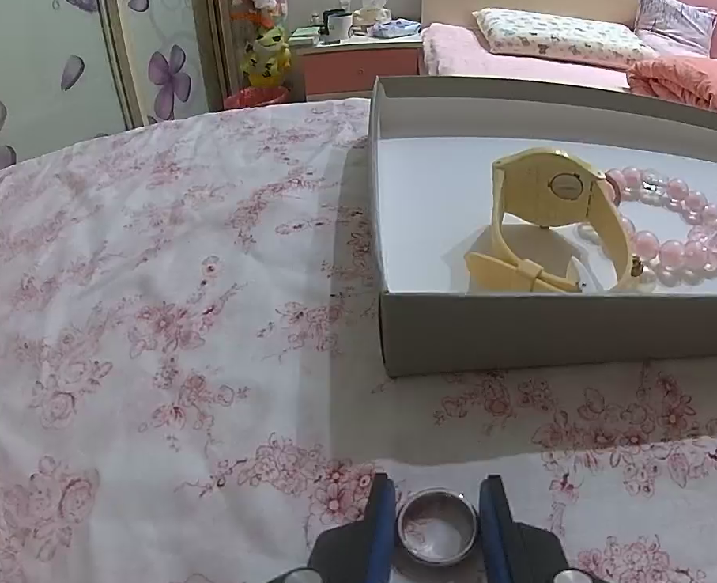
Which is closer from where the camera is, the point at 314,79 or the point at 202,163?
the point at 202,163

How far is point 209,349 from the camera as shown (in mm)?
171

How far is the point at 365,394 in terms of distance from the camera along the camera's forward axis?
150 mm

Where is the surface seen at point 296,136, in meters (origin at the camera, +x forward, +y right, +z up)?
(0.307, -0.043, 0.102)

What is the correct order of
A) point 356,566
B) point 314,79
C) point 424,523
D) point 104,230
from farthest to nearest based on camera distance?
point 314,79 > point 104,230 > point 424,523 > point 356,566

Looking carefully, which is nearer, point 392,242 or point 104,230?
point 392,242

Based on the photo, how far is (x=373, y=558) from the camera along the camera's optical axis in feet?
0.272

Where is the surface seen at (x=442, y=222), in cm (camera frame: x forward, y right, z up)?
(21.5, 3.7, 3.1)

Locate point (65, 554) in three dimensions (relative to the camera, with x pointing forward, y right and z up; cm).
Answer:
(11.3, -9.4, -7.3)

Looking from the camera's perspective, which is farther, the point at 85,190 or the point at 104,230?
the point at 85,190

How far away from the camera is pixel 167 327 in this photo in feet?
0.596

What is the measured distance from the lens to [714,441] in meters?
0.121

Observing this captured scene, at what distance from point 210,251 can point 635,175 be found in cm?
21.9

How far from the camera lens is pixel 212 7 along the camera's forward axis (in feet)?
5.832

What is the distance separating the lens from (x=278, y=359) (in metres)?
0.164

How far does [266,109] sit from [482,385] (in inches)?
11.54

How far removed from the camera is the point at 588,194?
181mm

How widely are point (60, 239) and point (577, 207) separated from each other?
275 millimetres

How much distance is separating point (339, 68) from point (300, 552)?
6.164 ft

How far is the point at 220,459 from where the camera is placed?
0.136m

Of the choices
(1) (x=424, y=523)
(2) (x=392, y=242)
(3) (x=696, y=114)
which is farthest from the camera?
(3) (x=696, y=114)

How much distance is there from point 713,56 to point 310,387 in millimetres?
2524

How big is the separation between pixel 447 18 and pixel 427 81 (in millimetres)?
1871
